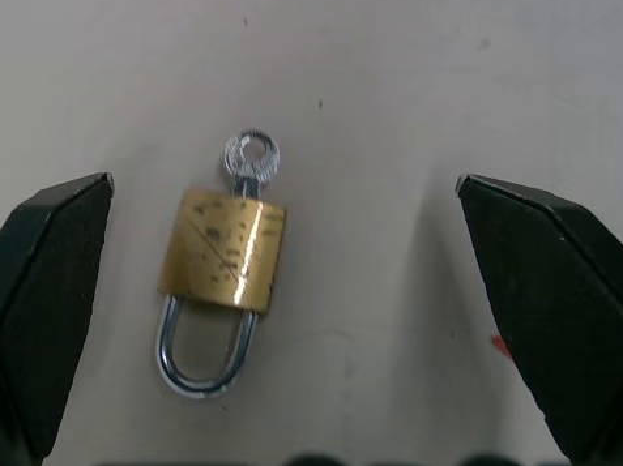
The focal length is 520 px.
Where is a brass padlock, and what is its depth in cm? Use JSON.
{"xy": [221, 259], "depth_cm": 9.7}
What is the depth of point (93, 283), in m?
0.092
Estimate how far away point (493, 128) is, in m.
0.110
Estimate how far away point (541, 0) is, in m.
0.122
